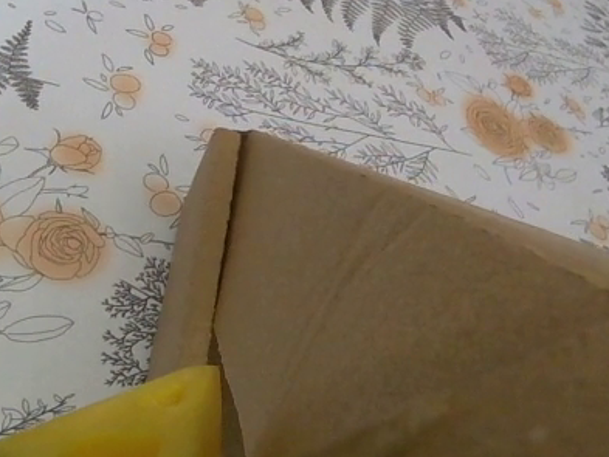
Relative to where the hand is now, is the cardboard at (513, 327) left or right?
right
